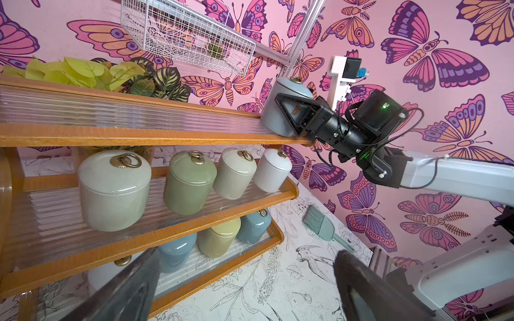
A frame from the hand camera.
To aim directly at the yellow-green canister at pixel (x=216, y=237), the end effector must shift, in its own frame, down.
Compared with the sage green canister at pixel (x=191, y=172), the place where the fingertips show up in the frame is lower.
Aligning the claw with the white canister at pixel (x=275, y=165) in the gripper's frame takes 2 inches to the right and 4 inches down.
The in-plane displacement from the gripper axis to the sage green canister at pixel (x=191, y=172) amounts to 3 inches to the left and 2 inches down.
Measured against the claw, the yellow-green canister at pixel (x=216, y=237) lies left.
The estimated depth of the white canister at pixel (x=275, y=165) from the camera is 16 inches.
